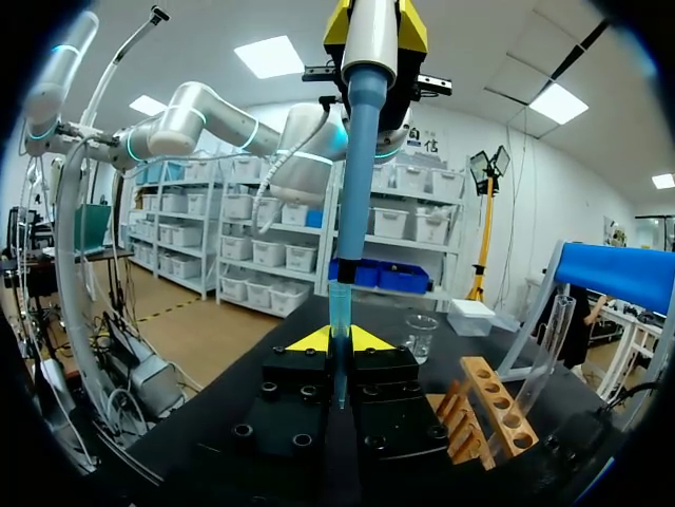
**Question:** is the spot at x=238, y=177 closer than 500 centimetres to the camera
Yes or no?
**Answer:** yes

**Question:** Where along the depth axis is the spot at x=413, y=120, counting from the camera? (in cm) Write numbers in words.
**Answer:** two hundred twenty centimetres

**Question:** Can you tell how far the spot at x=232, y=186 is from the camera? (in cm) Write numbers in words.
**Answer:** two hundred forty-five centimetres

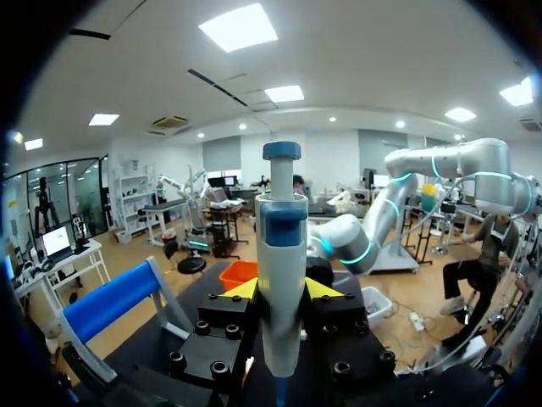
**Question:** is the spot at x=174, y=198 closer than 240 centimetres to the camera
Yes or no?
**Answer:** no

**Question:** Where along the depth axis is the spot at x=195, y=206, counting from the camera? (in cm) Write numbers in words.
**Answer:** two hundred seventy-six centimetres

**Question:** Can you tell how far the spot at x=153, y=91 is from the camera? (in cm) Write numbers in words.
**Answer:** one hundred seventy-two centimetres

